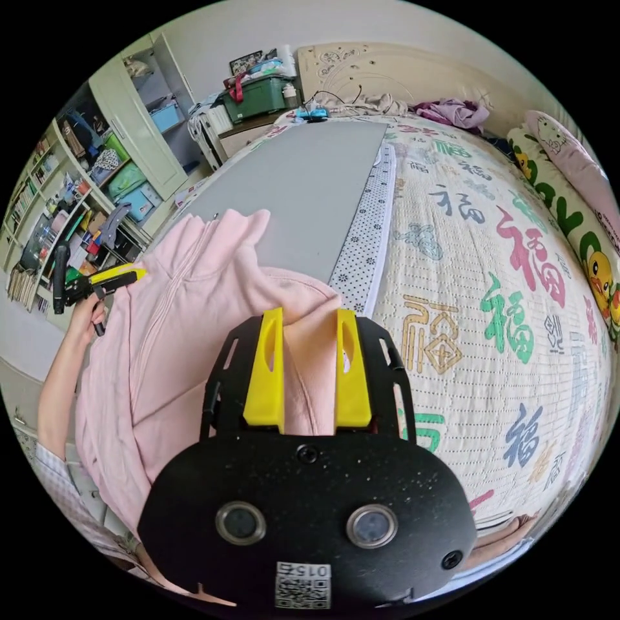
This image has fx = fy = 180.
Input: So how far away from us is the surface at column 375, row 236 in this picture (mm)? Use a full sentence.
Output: Seen from the camera, the surface at column 375, row 236 lies at a depth of 252 millimetres.
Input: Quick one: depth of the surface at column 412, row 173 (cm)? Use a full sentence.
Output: The surface at column 412, row 173 sits 32.1 centimetres from the camera.
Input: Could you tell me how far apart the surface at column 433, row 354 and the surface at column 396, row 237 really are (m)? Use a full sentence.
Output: The 3D distance between the surface at column 433, row 354 and the surface at column 396, row 237 comes to 0.182 metres.
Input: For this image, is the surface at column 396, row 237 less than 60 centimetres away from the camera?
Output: Yes
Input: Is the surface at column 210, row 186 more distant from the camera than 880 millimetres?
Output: No
